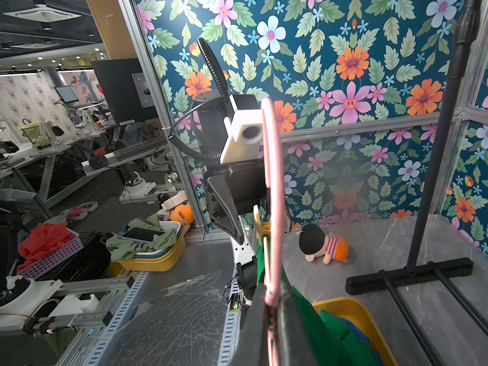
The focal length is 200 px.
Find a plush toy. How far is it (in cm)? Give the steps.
Position in the image: (317, 244)
Edges: (299, 240), (348, 248)
Span in pixels = sqrt((348 - 299)^2 + (248 - 240)^2) = 50 px
Physical span: about 17.1 cm
Depth = focal length * physical span / span in pixels = 200 * 17.1 / 50 = 68.4 cm
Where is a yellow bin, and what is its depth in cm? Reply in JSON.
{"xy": [157, 264], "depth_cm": 77.2}
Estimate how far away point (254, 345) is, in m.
0.062
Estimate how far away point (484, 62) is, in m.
0.621
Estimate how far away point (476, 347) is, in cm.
48.7
